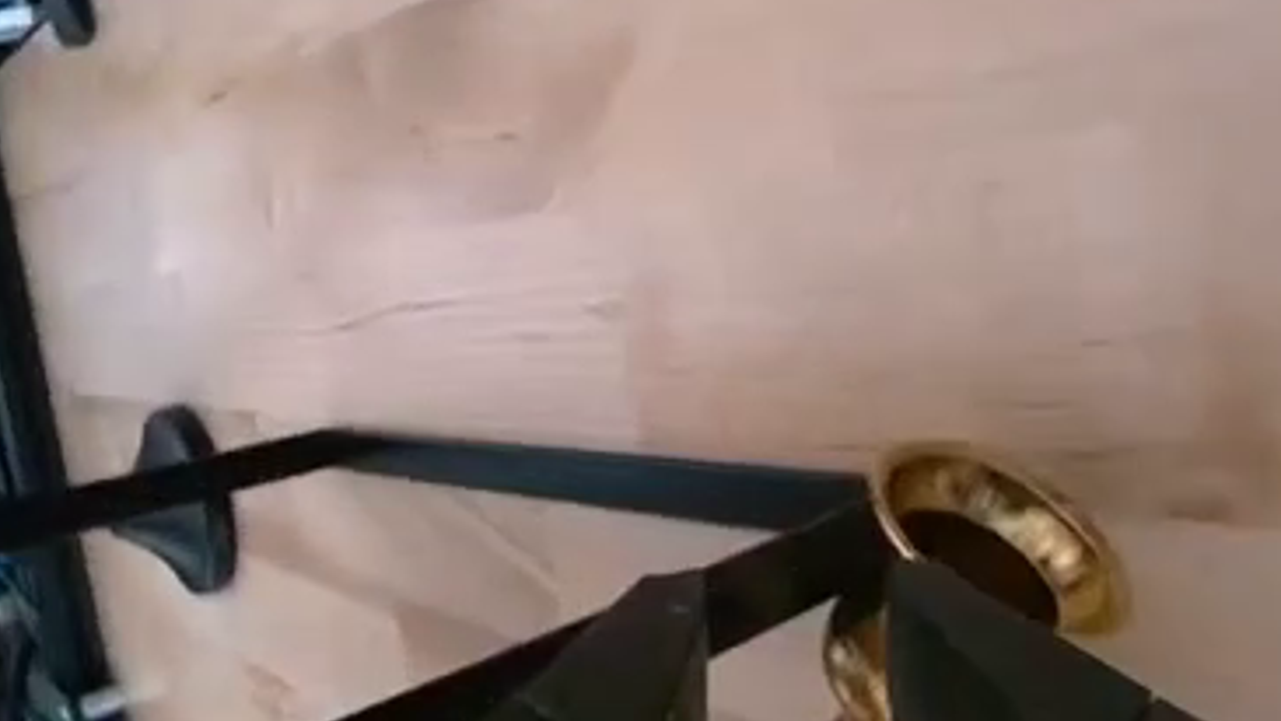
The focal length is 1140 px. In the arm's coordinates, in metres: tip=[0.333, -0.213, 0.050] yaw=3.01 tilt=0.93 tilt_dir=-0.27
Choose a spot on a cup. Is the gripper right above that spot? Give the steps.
Cup: pixel (988, 547)
Going straight down, the gripper lands at: (1067, 529)
Error right in the image: about -0.007 m
Error up in the image: about -0.003 m
Image right, in the arm's axes = (cos(yaw), sin(yaw)) = (cos(3.01), sin(3.01)) = (-0.991, 0.131)
Image up, in the arm's axes = (-sin(yaw), cos(yaw)) = (-0.131, -0.991)
Move = error right * image right + error up * image up = -0.007 * (-0.991, 0.131) + (-0.003) * (-0.131, -0.991) = (0.007, 0.002) m
Goal = tip + move = (0.333, -0.213) + (0.007, 0.002) = (0.340, -0.211) m
Distance to move = sqrt(0.007^2 + 0.002^2) = 0.007 m
Lined up (within 0.02 m)? 0.007 < 0.02, so yes
